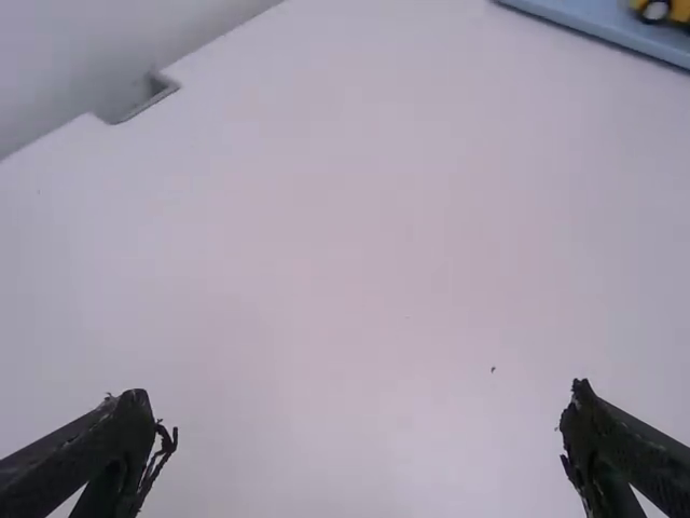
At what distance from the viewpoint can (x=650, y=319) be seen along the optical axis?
0.806 feet

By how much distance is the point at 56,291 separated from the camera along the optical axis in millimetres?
231

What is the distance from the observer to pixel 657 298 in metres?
0.255

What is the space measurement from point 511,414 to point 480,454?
0.027 meters

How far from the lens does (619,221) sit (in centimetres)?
28.7

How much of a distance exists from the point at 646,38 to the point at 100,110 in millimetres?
519

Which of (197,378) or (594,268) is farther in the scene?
(594,268)

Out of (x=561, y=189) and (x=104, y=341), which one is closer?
(x=104, y=341)

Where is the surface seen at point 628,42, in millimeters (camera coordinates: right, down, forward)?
(275, -221, 418)

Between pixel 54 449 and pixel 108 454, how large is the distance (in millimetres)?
14

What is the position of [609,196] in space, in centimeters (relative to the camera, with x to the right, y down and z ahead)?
(18.4, -4.8, 30.0)

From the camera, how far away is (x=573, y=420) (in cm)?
9.2

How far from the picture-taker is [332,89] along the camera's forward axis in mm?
349

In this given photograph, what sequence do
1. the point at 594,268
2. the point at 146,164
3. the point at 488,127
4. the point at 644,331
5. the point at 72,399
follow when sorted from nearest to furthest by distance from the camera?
the point at 72,399, the point at 644,331, the point at 594,268, the point at 146,164, the point at 488,127

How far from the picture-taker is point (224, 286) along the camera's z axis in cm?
23.9

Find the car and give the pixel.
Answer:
(679,12)

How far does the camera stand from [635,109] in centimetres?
36.2

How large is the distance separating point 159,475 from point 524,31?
48.3 centimetres
